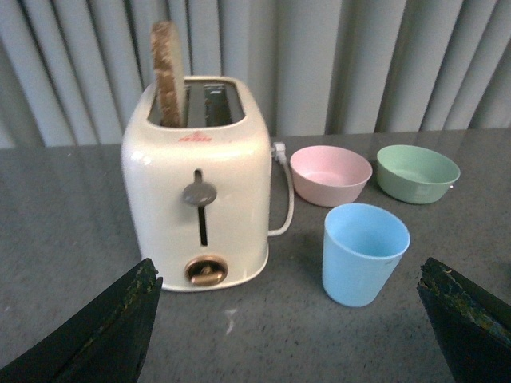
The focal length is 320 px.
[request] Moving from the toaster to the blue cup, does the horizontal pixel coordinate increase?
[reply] yes
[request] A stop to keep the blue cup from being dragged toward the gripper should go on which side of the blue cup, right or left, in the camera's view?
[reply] left
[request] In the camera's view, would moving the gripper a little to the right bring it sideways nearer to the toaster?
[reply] no
